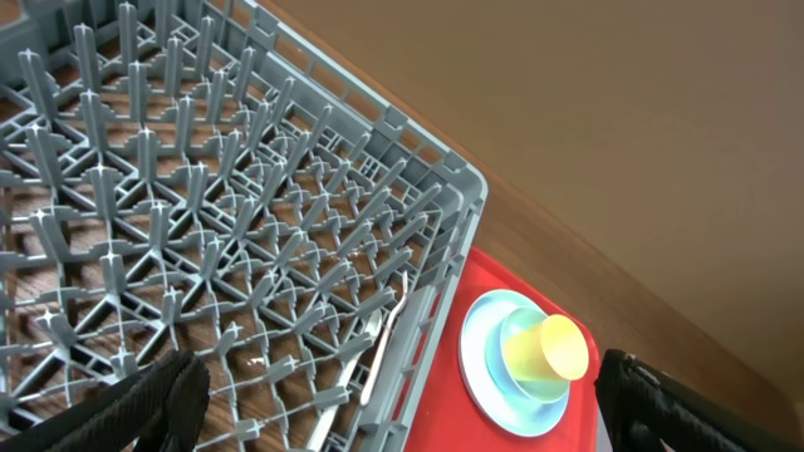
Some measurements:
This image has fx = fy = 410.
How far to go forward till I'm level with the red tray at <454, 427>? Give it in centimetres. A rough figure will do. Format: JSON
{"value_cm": 24}
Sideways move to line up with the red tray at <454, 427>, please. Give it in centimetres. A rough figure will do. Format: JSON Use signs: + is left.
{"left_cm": -6}
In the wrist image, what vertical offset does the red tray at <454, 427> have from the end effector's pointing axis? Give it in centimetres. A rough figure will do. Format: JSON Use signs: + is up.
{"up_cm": -34}
